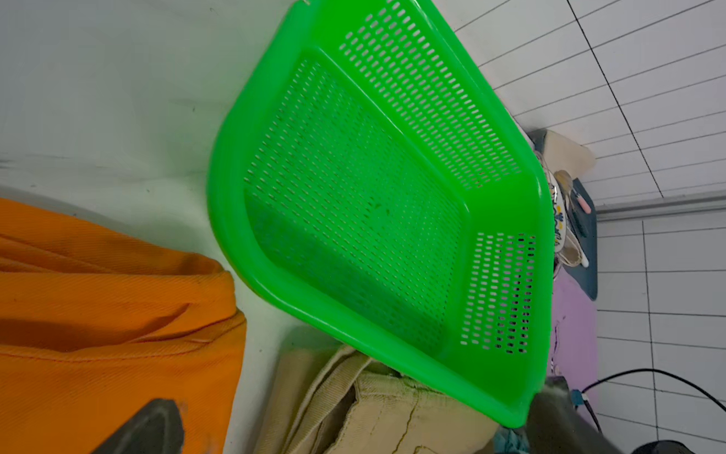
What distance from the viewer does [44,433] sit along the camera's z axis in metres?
0.181

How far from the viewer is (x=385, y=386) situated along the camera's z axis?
31.5 cm

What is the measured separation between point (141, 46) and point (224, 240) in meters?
0.157

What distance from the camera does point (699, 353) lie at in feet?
2.456

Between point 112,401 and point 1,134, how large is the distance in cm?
14.8

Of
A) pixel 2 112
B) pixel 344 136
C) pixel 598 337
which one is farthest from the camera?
pixel 598 337

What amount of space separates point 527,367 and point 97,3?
0.441 metres

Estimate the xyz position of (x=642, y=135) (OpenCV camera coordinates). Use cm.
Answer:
(48.0, -15.2, 67.6)

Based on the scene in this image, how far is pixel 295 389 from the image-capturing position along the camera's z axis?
28.7 centimetres

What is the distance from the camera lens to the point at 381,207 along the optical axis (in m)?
0.381

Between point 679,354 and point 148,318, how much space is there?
3.004ft

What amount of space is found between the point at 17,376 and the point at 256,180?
17.3 centimetres

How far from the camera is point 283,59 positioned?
0.680 feet

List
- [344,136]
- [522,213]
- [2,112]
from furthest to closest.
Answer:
1. [522,213]
2. [344,136]
3. [2,112]

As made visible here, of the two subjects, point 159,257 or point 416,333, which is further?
point 416,333

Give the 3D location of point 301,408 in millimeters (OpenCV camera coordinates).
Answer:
(-46, 124, 279)

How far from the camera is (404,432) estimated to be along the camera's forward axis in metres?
0.342

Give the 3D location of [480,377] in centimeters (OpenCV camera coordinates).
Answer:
(11.4, 13.7, 38.9)

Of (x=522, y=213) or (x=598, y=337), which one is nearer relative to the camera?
(x=522, y=213)

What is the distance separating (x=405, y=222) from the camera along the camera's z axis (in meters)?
0.405

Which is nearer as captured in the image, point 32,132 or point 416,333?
point 32,132

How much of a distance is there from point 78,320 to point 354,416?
8.06 inches

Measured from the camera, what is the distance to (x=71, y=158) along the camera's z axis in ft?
0.654
